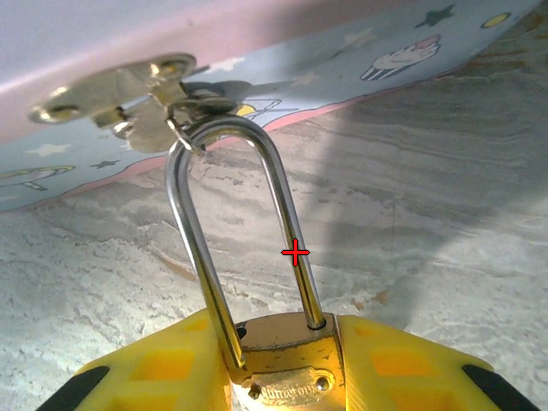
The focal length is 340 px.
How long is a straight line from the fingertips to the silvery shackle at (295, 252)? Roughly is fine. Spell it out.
three centimetres
